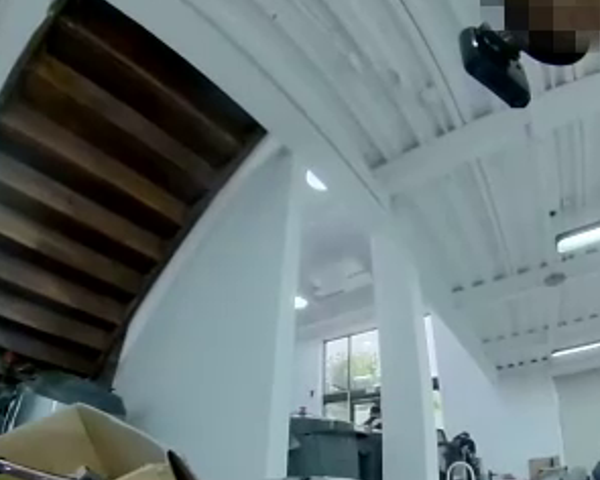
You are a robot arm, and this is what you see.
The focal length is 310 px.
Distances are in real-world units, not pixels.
Prompt: What is the Euclidean distance between the point at (393, 247) and the point at (297, 45)?
Response: Going straight from the point at (393, 247) to the point at (297, 45) covers 1.35 meters.

Prompt: Tell me how far into the scene the point at (393, 247) sits, measured from the camera.
Response: The scene depth at the point at (393, 247) is 2.09 meters.

Prompt: How much distance separates the camera from the point at (297, 45)?
Response: The scene depth at the point at (297, 45) is 1.57 meters.

Prompt: How far is the point at (127, 452) from me, looking through this camera?
Response: The camera sees the point at (127, 452) at a depth of 0.52 meters.

Prompt: Quick one: depth of the point at (361, 218)?
Response: In camera coordinates, the point at (361, 218) has a depth of 2.14 meters.

